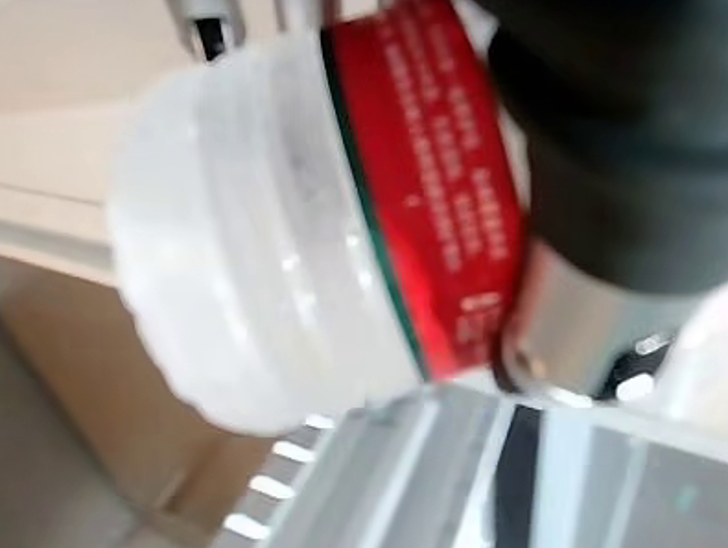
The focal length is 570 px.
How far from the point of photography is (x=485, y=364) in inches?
3.83

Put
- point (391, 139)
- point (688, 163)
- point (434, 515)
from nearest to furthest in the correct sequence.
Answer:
1. point (688, 163)
2. point (391, 139)
3. point (434, 515)

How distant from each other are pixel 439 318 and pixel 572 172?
0.036m

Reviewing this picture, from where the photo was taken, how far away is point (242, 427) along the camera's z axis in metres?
0.107

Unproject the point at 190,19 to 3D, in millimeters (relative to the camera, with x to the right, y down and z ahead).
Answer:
(-37, -55, 125)

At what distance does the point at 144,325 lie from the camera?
0.095 meters

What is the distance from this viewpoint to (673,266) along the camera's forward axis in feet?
0.209

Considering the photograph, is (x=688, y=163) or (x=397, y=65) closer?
(x=688, y=163)

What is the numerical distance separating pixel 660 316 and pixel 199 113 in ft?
0.241

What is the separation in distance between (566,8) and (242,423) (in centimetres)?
8.6

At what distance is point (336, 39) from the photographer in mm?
89

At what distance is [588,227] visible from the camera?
0.065 metres

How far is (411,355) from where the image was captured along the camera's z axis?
0.093 m

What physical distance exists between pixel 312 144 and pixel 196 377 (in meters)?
0.043

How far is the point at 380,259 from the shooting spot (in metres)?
0.086

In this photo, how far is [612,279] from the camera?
69 millimetres

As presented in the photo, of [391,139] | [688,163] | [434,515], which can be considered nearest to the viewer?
[688,163]

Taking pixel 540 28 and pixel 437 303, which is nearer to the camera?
pixel 540 28

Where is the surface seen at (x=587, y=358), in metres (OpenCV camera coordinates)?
(0.032, 0.012, 0.083)

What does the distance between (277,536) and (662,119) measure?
1.169 ft

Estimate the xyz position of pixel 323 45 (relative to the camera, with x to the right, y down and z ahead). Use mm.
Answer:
(-6, -36, 89)

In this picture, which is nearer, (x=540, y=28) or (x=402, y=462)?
(x=540, y=28)

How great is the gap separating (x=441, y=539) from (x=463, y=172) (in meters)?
0.299
